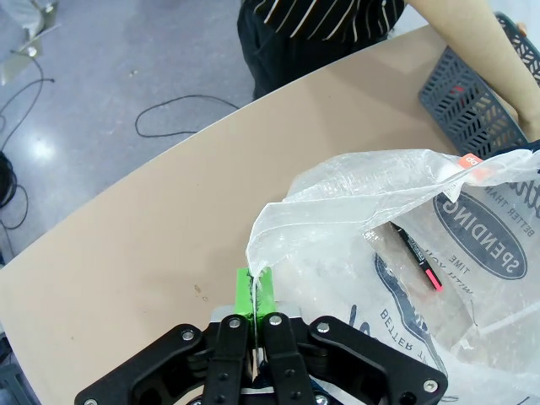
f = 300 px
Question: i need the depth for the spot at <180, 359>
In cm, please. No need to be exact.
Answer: 9

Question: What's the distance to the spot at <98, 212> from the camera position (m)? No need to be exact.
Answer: 0.35

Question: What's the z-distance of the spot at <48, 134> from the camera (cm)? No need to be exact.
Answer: 132

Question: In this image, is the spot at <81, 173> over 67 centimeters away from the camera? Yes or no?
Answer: yes

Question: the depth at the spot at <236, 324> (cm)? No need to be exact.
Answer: 11

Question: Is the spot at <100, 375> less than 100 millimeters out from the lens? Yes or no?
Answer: no

